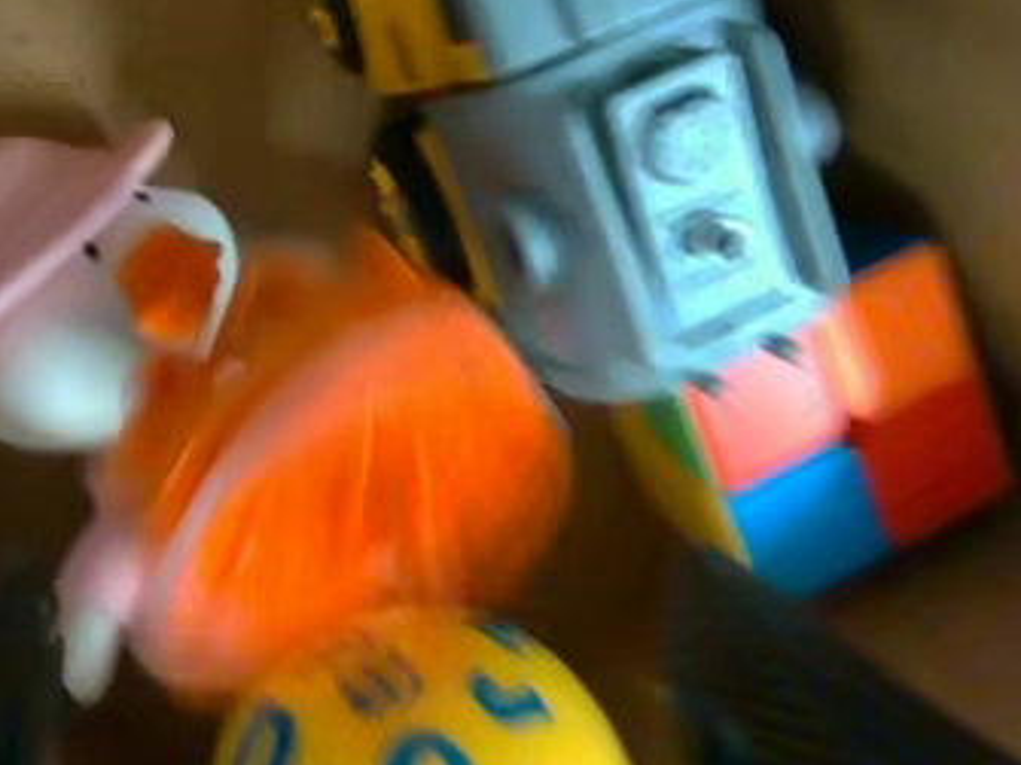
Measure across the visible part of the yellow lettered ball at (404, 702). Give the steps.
Physical size: about 5.2 cm
Opposite edges: (245, 702), (592, 702)
Size in the image = 592 - 245 = 347 px
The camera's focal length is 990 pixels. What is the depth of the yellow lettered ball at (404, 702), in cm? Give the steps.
Distance = focal length * physical size / size in the image = 990 * 5.2 / 347 = 14.8 cm
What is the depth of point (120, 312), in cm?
14.9
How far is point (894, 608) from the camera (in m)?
0.17
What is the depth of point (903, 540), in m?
0.17
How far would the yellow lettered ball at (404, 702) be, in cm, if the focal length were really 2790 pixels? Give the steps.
Distance = focal length * physical size / size in the image = 2790 * 5.2 / 347 = 41.8 cm
